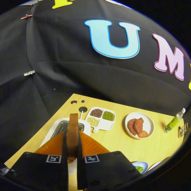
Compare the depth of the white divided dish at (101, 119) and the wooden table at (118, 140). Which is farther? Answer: The white divided dish sits farther back.
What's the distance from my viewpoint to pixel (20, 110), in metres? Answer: The camera is 0.51 m from pixel (20, 110).
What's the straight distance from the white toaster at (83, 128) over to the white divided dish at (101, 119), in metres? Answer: Just about 0.24 m.
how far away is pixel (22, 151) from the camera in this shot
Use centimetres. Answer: 21 cm from the camera.
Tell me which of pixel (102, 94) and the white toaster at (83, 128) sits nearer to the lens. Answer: It's the white toaster at (83, 128).
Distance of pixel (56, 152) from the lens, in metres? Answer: 0.07 m or so.
